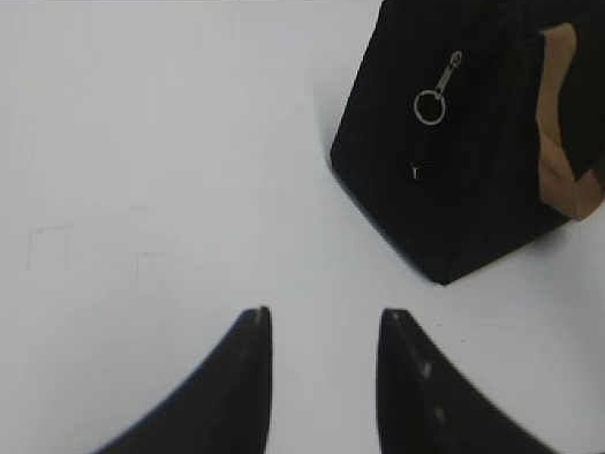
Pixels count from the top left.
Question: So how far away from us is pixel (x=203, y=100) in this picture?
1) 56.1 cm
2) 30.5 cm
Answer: 1

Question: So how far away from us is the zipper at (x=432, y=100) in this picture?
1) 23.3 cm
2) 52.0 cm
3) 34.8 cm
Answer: 3

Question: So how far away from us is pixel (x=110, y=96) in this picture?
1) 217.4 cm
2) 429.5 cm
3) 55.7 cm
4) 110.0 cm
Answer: 3

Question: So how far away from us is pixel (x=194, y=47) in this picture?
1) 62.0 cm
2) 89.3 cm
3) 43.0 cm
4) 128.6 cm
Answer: 1

